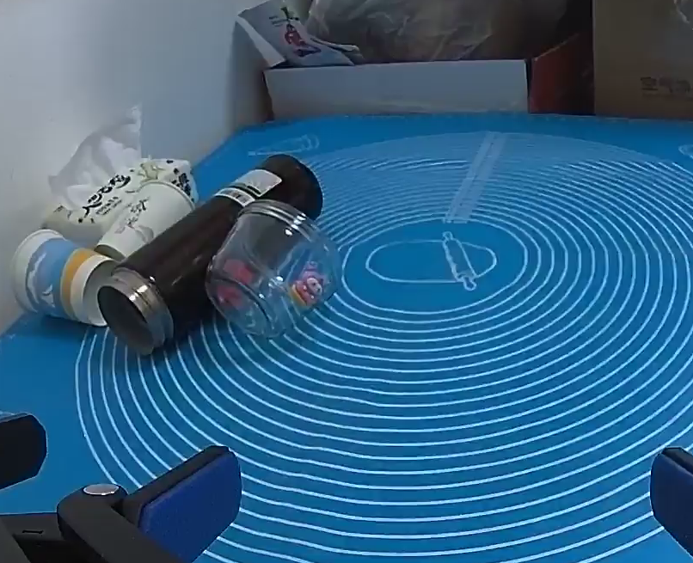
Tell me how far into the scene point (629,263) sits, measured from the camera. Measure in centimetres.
42 centimetres
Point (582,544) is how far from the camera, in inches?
10 inches
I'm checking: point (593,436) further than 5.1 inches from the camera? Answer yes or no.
yes
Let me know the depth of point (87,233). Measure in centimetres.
54 centimetres
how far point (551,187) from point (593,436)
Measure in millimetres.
298 millimetres
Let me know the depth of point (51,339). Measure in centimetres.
47 centimetres
